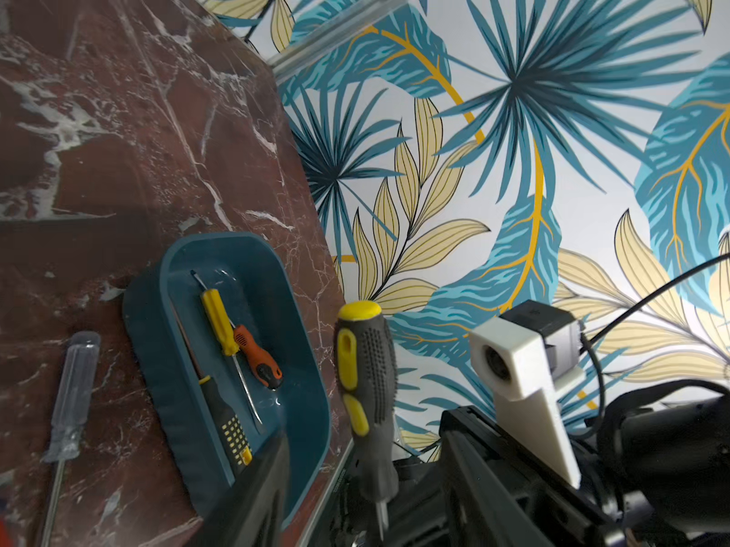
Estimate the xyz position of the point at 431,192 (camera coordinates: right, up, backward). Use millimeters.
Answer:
(146, 165, -667)

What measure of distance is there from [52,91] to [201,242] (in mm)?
160

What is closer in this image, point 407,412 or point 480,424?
point 480,424

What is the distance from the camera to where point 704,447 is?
0.510 ft

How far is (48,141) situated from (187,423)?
230 mm

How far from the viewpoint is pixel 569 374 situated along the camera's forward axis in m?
0.15

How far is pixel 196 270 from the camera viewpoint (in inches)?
12.77

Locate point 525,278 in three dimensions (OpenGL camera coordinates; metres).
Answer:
(0.331, -0.009, -0.634)

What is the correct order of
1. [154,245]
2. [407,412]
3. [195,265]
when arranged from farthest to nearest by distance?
[407,412] > [195,265] > [154,245]

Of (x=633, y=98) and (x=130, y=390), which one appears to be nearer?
(x=130, y=390)

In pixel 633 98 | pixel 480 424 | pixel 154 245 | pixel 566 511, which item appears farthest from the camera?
pixel 633 98

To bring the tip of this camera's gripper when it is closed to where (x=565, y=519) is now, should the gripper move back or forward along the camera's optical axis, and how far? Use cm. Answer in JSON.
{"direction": "forward", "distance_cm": 5.3}

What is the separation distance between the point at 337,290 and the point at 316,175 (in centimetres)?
27.2

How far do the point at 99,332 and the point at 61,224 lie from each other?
81mm

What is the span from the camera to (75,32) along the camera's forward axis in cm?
27.8

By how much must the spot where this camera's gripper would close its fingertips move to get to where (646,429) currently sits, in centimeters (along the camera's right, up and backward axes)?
(16.7, -3.7, -8.6)

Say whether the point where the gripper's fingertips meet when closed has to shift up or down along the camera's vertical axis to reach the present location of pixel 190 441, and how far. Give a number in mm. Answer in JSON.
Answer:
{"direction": "down", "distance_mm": 69}

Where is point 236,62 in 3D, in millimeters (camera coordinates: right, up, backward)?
(-228, 351, -540)

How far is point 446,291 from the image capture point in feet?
2.25

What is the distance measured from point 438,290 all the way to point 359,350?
599 millimetres

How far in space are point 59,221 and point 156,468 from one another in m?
0.19

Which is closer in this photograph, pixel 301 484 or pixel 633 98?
pixel 301 484

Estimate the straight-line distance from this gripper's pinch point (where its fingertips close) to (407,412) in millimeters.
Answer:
722

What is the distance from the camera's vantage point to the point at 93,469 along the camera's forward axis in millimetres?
204

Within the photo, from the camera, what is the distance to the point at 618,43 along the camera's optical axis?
21.46 inches

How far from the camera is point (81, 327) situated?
22.0 centimetres

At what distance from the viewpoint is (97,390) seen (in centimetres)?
21.9
